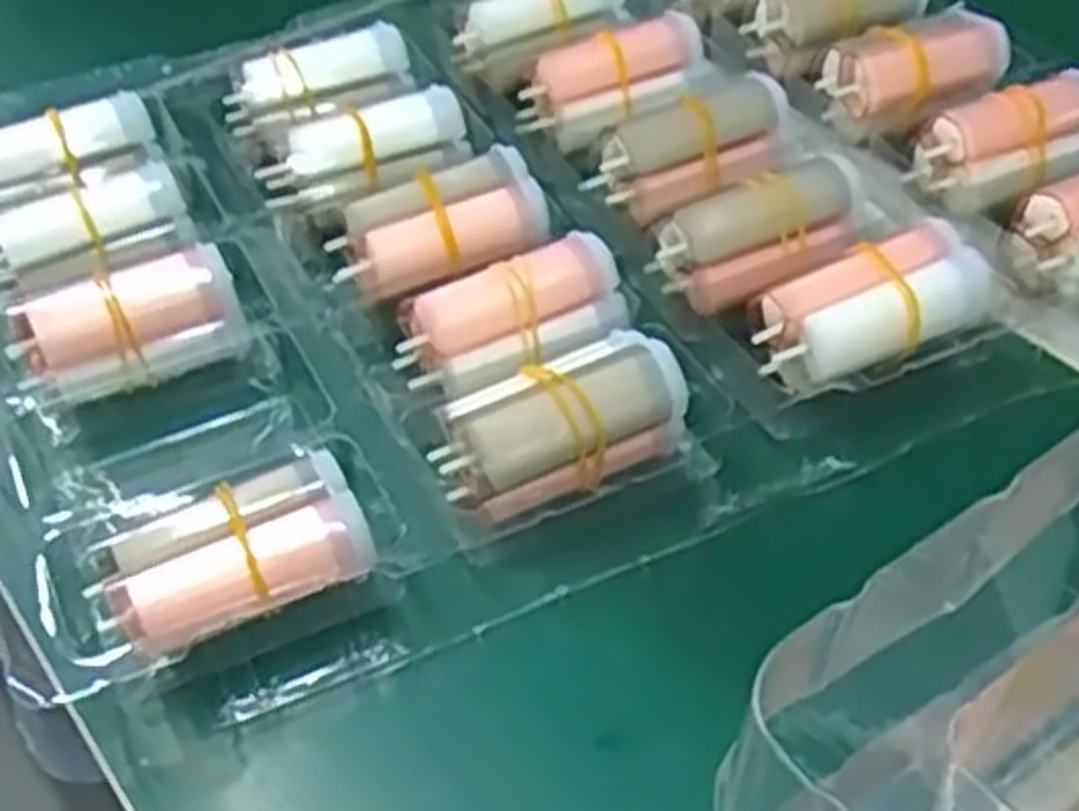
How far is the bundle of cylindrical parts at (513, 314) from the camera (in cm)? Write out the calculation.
Opposite edges: (398, 362), (617, 270)
Physical size ≈ 7.0 cm
Apparent size = √((617 - 398)² + (362 - 270)²) = 238 px
Focal length ≈ 1200 px
Distance = focal length · physical size / apparent size = 1200 · 7.0 / 238 = 35.3 cm
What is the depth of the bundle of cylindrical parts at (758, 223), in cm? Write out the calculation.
Opposite edges: (657, 269), (859, 175)
Physical size ≈ 7.0 cm
Apparent size = √((859 - 657)² + (269 - 175)²) = 223 px
Distance = focal length · physical size / apparent size = 1200 · 7.0 / 223 = 37.7 cm
